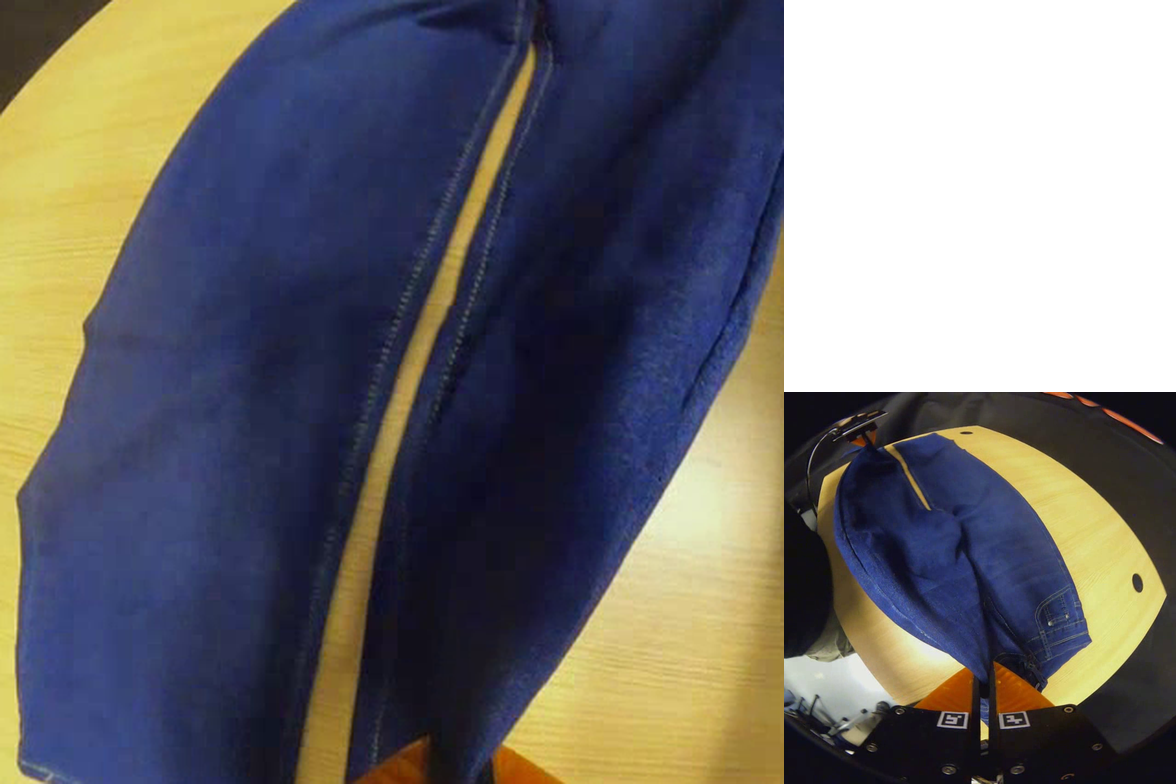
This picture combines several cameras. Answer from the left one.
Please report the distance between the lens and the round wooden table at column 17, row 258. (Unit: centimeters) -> 23
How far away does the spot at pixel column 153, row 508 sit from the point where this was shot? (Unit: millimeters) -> 167
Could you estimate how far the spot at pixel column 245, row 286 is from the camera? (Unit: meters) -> 0.18
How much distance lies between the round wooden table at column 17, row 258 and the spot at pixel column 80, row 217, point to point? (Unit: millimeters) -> 42
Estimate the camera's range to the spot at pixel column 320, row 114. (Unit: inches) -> 7
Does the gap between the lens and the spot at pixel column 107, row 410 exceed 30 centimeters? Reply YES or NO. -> NO
